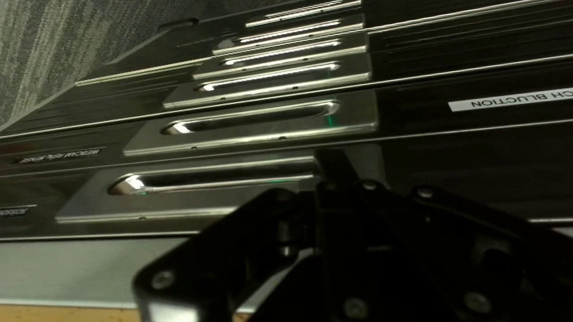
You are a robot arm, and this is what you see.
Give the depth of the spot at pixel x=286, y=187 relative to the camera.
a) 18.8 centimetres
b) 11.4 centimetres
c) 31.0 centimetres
a

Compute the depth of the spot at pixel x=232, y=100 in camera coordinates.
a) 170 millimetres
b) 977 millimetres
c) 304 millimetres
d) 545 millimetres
c

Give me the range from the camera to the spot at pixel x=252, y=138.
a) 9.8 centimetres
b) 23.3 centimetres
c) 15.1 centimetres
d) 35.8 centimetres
b

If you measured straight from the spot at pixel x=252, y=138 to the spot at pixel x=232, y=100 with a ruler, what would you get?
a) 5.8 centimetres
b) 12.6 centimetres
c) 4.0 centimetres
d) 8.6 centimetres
d

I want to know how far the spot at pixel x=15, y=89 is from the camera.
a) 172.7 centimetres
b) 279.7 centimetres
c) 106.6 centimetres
c

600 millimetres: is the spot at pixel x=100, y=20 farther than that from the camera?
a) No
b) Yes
b

